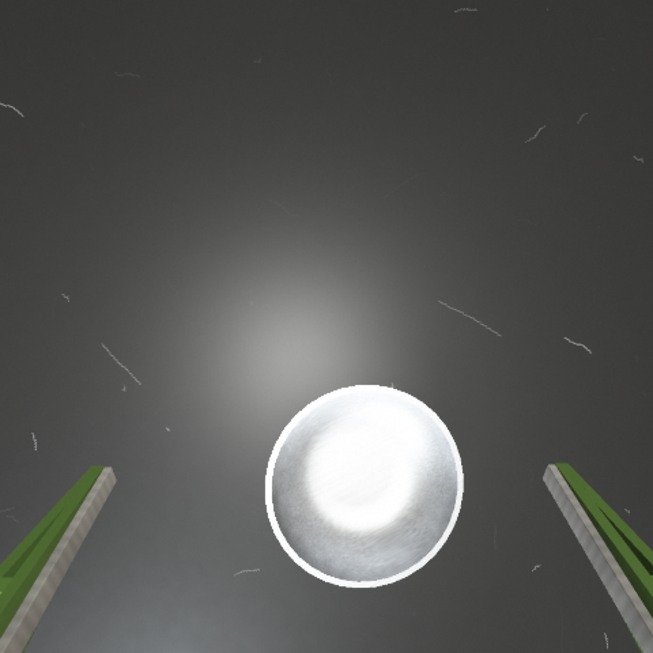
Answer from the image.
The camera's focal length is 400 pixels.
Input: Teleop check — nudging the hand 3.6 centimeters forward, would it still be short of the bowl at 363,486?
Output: yep
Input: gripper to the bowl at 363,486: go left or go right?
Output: right
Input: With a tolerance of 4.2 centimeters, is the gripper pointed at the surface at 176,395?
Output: nope
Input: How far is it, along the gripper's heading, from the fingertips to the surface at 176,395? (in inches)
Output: about 4.2 inches
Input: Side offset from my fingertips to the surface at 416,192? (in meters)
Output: right by 0.054 meters
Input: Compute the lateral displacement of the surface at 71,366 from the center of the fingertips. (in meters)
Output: left by 0.139 meters
